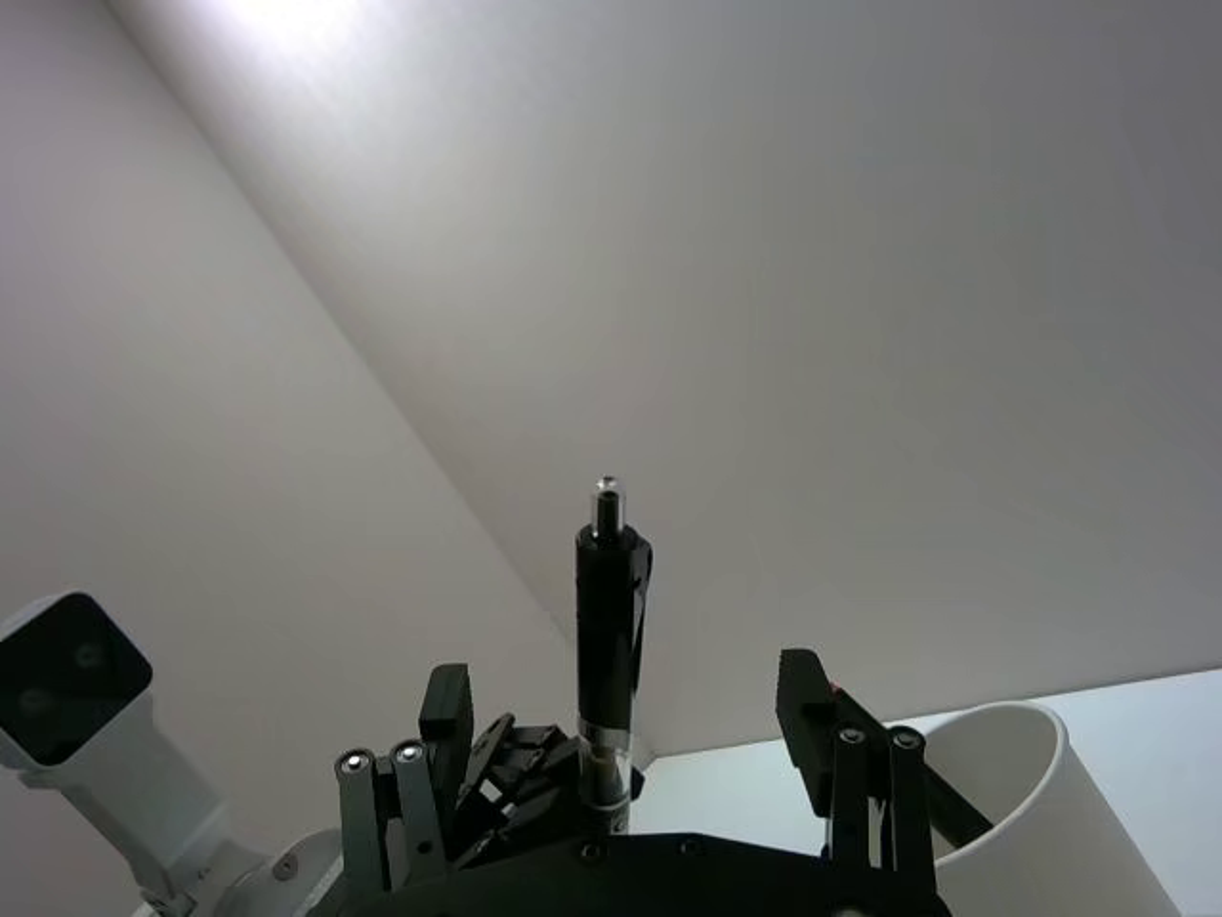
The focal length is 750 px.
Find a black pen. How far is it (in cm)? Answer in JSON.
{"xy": [613, 554], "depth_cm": 13.1}
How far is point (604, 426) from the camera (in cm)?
69.9
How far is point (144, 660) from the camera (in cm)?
25.1
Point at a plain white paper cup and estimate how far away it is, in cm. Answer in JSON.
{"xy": [1058, 858], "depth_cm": 22.5}
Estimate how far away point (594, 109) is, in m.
0.523
